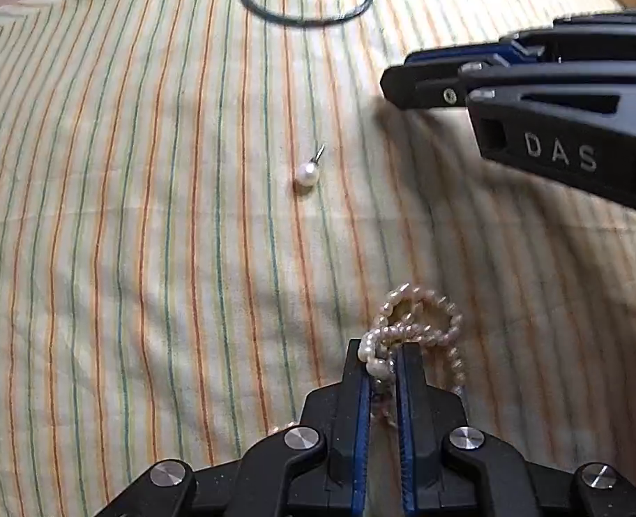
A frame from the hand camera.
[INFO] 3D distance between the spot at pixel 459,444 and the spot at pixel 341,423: 24 mm
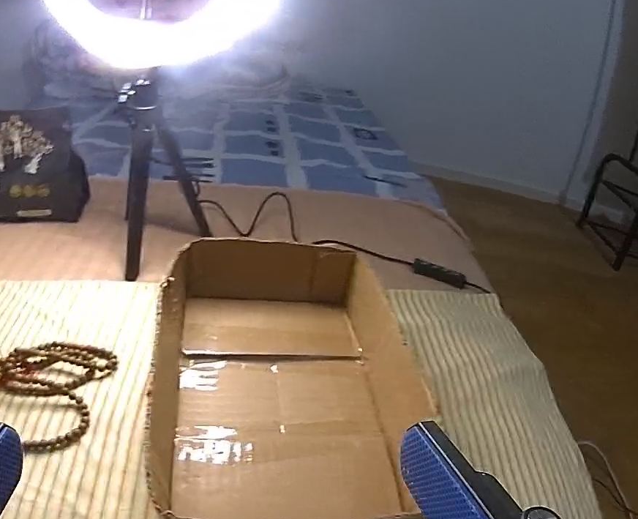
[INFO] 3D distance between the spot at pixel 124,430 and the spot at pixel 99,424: 19 mm
